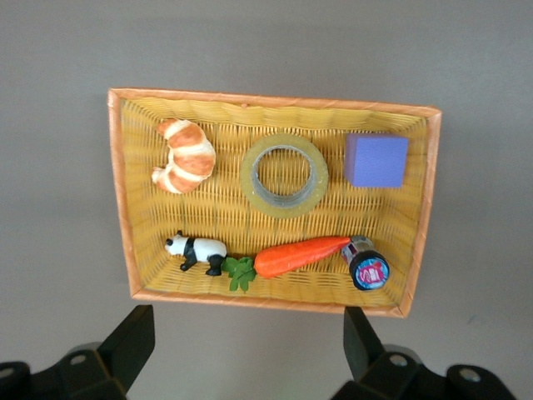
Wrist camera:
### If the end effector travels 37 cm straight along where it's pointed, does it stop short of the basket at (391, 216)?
No.

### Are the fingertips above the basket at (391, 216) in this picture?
No.

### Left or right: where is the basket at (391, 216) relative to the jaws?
Right.

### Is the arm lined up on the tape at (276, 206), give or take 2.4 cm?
No.

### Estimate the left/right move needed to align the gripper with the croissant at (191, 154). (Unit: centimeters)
Left 8.7 cm.

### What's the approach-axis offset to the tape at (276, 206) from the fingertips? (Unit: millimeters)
About 265 mm.

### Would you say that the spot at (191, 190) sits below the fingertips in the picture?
No.

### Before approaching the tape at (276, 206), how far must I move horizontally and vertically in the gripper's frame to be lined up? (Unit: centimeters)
Right 2.0 cm / up 3.6 cm.

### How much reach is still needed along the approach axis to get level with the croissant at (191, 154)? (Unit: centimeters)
About 25.1 cm.

